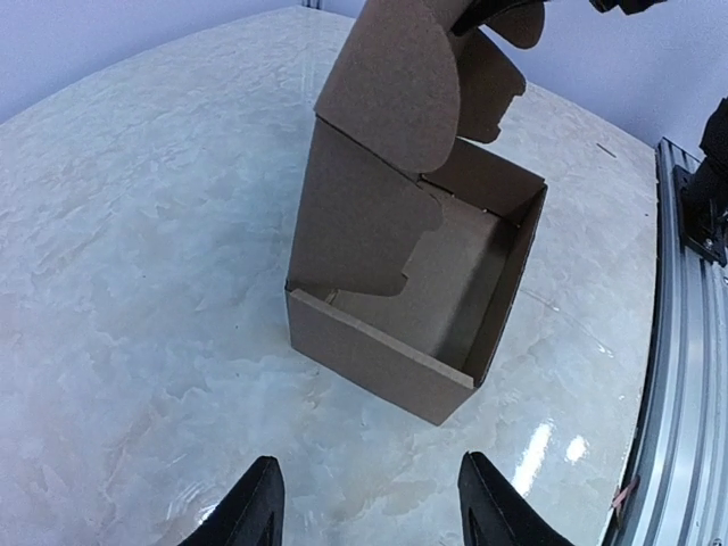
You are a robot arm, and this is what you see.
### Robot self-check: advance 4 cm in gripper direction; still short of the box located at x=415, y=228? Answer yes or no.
Yes.

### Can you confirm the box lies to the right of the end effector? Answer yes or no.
Yes.

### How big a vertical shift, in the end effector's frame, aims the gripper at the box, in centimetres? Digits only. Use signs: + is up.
3.8

